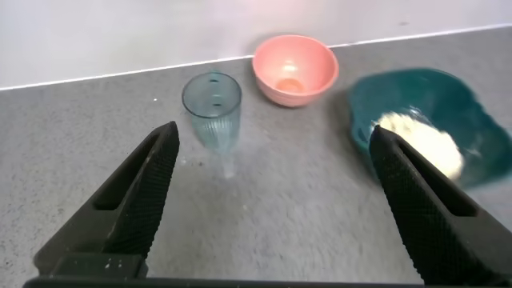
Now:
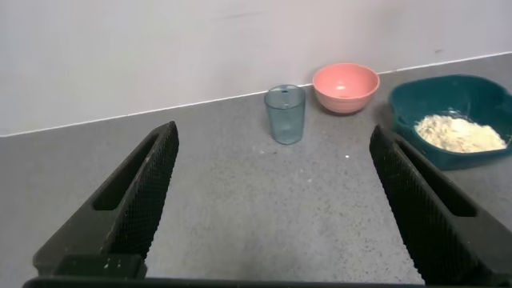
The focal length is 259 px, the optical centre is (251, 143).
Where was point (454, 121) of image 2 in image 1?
[412, 122]
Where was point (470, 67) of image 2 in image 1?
[432, 46]
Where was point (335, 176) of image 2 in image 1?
[277, 200]
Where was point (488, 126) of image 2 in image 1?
[447, 133]
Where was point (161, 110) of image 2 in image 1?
[38, 87]
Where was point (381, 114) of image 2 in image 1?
[334, 108]
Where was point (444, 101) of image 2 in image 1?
[407, 98]
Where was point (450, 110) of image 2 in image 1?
[411, 109]
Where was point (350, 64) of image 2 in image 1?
[301, 37]
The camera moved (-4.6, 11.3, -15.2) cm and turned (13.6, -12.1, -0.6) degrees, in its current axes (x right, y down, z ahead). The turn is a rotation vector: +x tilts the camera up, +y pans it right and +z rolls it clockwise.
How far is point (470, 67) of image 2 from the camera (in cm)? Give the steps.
Match in image 1: (432, 46)
Lens distortion: small
With the camera's turn undone = (432, 46) rotated by (-13.6, 12.1, 0.6) degrees = (513, 102)
Disparity in x = 513 − 470 = 43 px
Pixels from centre = 513 − 251 = 262 px
Depth = (focal length × move right − pixels from centre × move ahead) / disparity = (259 × (-4.6) − 262 × (-15.2)) / 43 = (-1191.4 − (-3982.4)) / 43 = 2791 / 43 = 64.9 cm
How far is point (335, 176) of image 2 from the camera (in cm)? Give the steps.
Match in image 1: (277, 200)
Lens distortion: small
With the camera's turn undone = (277, 200) rotated by (-13.6, 12.1, 0.6) degrees = (339, 275)
Disparity in y = 275 − 176 = 99 px
Pixels from centre = 275 − 143 = 132 px
Depth = (focal length × move down − pixels from centre × move ahead) / disparity = (259 × 11.3 − 132 × (-15.2)) / 99 = (2926.7 − (-2006.4)) / 99 = 4933.1 / 99 = 49.8 cm
